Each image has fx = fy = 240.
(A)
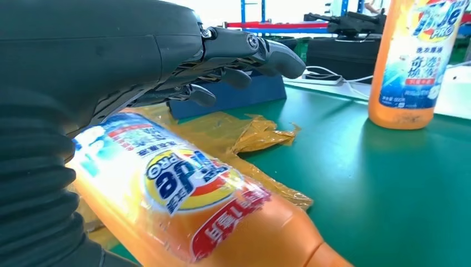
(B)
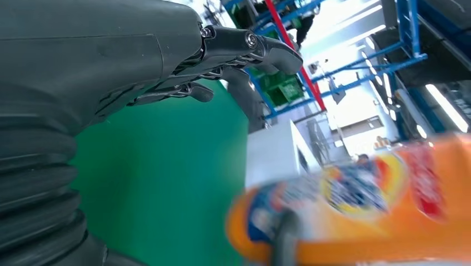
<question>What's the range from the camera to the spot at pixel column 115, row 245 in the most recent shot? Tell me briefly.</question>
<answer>Roughly 365 mm.</answer>
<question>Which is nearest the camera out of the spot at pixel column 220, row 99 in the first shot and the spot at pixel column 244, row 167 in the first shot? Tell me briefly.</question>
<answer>That's the spot at pixel column 244, row 167 in the first shot.</answer>
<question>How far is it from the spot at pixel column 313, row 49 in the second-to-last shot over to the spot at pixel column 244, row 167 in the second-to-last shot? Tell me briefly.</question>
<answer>Approximately 597 mm.</answer>
